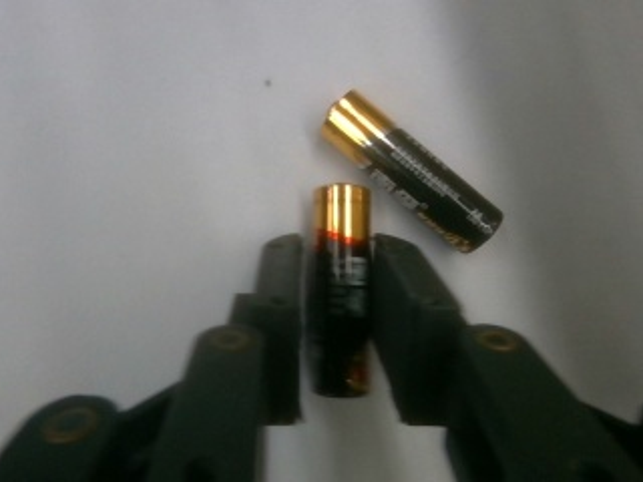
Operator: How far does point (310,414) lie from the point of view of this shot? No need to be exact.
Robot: 0.11 m
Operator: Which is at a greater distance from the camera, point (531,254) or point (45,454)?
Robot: point (531,254)
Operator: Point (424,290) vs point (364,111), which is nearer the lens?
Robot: point (424,290)
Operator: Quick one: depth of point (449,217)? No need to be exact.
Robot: 0.11 m
